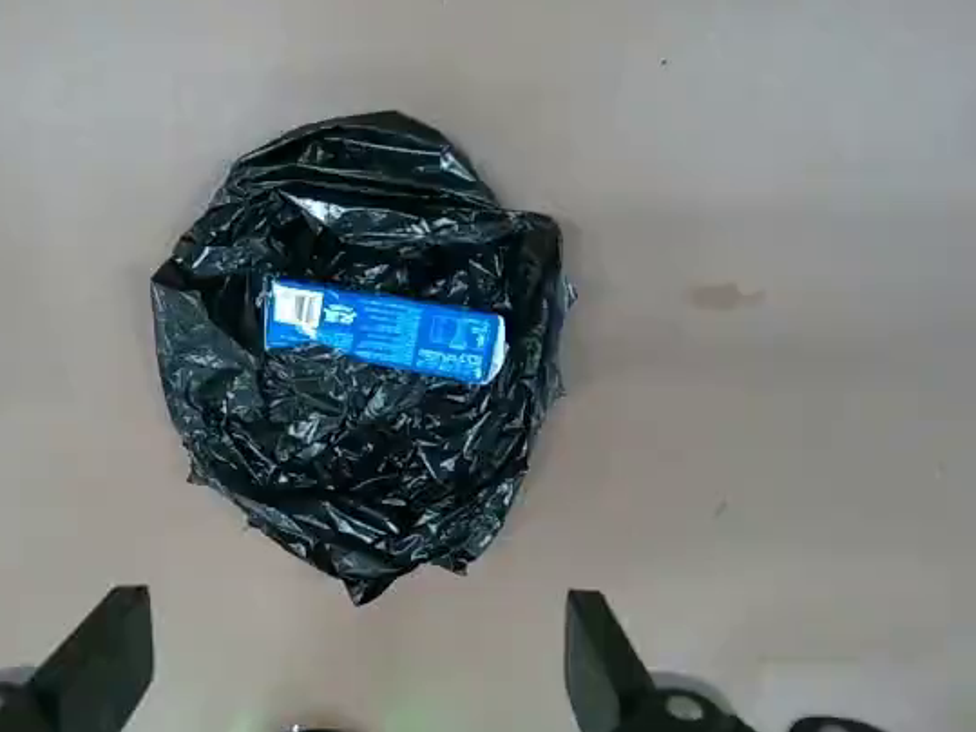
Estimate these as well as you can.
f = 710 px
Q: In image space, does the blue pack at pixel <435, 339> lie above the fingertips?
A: Yes.
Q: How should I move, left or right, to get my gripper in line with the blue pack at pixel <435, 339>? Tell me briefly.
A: Relative to the gripper, the blue pack at pixel <435, 339> is on the right.
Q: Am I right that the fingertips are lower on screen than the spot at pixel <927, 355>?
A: Yes.
